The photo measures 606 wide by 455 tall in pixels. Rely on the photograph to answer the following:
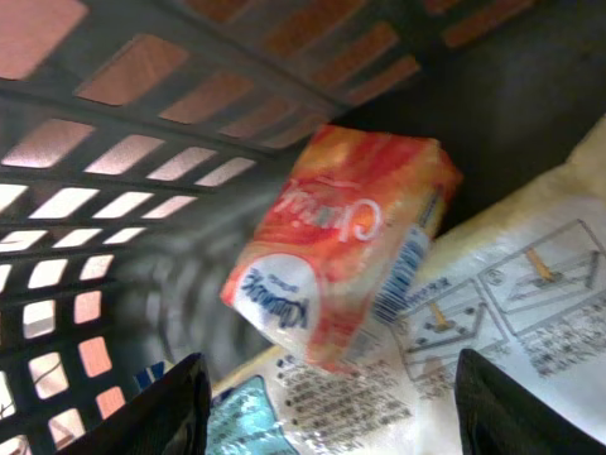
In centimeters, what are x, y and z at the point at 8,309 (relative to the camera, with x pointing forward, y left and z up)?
(19.6, 13.4, -3.7)

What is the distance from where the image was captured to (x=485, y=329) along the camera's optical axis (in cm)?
11.4

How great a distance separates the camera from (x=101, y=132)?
11.7cm

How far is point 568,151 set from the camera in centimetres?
13.0

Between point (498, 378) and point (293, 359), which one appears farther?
point (293, 359)

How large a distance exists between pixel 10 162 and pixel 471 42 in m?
0.142

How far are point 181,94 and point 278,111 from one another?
3.5cm

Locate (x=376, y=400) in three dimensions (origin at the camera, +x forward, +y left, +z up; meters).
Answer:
(0.127, -0.023, -0.054)

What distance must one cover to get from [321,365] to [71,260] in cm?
14.7

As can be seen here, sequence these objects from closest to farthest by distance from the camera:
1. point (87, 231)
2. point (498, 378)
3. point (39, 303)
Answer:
point (498, 378)
point (87, 231)
point (39, 303)

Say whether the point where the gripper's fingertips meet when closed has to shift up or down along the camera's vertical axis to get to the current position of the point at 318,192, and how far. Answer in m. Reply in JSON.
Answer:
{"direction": "up", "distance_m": 0.045}

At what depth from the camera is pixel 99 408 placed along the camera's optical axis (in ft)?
0.725

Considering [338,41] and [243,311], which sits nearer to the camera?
[338,41]

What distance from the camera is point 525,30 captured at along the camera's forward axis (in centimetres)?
12.8

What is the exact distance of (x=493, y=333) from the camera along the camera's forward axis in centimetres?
11.2

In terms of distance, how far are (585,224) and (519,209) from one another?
0.057 feet

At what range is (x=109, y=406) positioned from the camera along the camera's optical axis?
22.5 centimetres

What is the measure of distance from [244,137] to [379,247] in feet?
0.209

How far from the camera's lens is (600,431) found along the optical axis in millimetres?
102

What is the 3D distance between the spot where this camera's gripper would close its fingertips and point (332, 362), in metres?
0.020

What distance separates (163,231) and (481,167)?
6.10 inches

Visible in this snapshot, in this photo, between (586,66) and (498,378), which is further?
(586,66)

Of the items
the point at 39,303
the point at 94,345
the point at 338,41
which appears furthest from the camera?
the point at 94,345

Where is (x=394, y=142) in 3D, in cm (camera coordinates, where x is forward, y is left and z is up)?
(12.9, -2.9, 2.7)

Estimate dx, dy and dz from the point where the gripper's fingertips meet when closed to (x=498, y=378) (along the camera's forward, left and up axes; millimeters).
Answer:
(-17, -32, 4)

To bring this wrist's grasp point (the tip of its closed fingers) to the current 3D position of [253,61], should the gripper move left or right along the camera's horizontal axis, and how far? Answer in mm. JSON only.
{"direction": "left", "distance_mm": 19}

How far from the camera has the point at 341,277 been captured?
0.117 m
